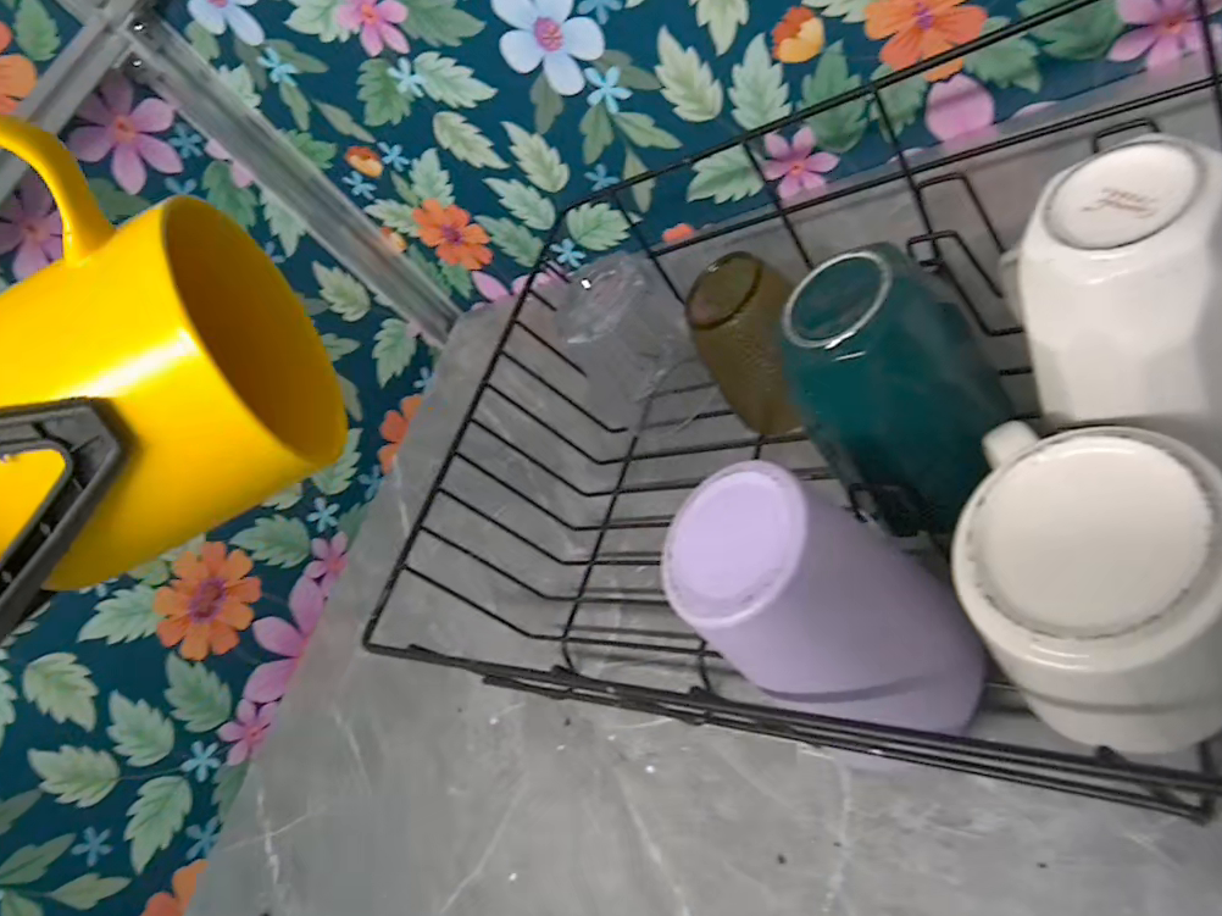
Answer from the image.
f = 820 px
Is the lilac tumbler seen at (799, 589) the wrong answer to 'which is more to the left in this image, the lilac tumbler seen at (799, 589) or the white mug seen at (1099, 559)?' Answer: no
Looking at the front of a transparency of this image, is the lilac tumbler seen at (799, 589) on the right or left of the white mug seen at (1099, 559)? Answer: left
If the photo is revealed on screen with an upward wipe, which of the yellow mug seen at (165, 325) or the lilac tumbler seen at (799, 589) shows up first? Answer: the lilac tumbler
